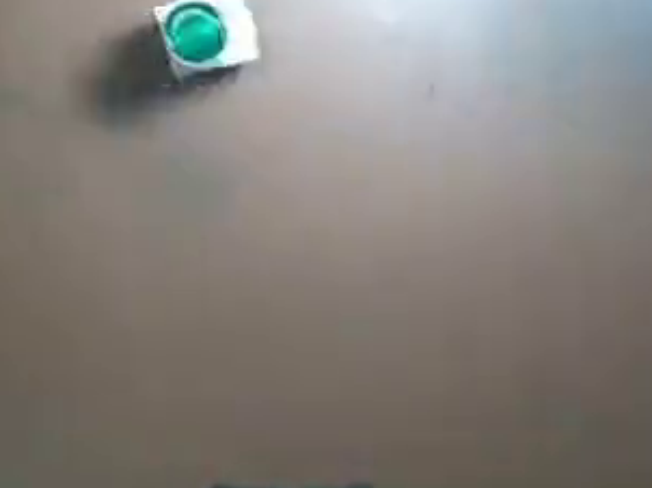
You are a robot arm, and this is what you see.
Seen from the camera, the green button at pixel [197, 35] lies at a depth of 0.32 m.
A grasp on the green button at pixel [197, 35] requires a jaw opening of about 0.02 m.
